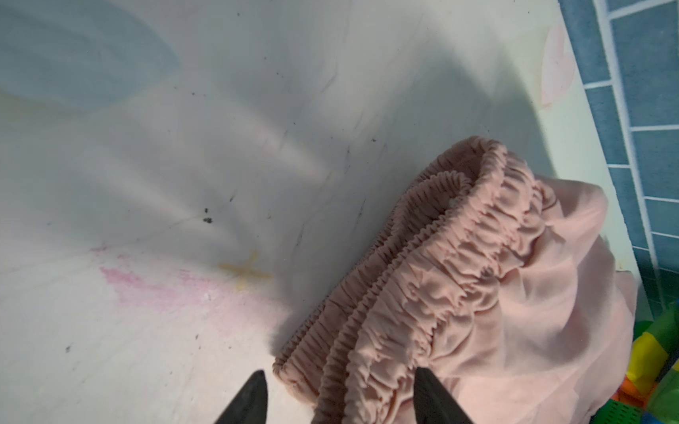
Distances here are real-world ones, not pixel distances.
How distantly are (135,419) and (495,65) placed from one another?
0.268m

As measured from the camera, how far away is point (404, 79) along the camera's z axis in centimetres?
14.7

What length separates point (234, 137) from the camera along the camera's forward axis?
0.367 feet

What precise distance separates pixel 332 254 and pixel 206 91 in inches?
3.54

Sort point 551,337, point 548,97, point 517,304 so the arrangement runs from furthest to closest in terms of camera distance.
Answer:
1. point 548,97
2. point 551,337
3. point 517,304

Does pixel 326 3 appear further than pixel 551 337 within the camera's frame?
No

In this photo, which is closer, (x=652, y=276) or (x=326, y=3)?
(x=326, y=3)

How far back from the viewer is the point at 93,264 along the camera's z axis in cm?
9.7

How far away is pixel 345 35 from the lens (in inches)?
5.01

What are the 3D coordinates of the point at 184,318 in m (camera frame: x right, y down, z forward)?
(-0.067, 0.043, 0.114)

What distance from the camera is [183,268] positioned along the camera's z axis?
111 mm

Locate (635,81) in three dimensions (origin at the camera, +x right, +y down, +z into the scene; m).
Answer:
(0.259, -0.107, 0.236)

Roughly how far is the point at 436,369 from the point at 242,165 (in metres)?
0.117

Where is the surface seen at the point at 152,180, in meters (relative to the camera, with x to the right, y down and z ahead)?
(-0.070, -0.011, 0.101)

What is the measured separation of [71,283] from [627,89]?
408mm

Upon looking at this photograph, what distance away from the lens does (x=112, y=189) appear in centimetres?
9.6

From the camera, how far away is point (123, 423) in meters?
0.109

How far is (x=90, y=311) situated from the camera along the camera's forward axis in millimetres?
98

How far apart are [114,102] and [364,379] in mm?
123

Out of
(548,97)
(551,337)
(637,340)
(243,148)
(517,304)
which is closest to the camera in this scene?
(243,148)

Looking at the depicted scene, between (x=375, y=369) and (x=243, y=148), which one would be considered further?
(x=243, y=148)

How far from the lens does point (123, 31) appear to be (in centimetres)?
9.1

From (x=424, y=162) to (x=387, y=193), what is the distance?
3.2 centimetres
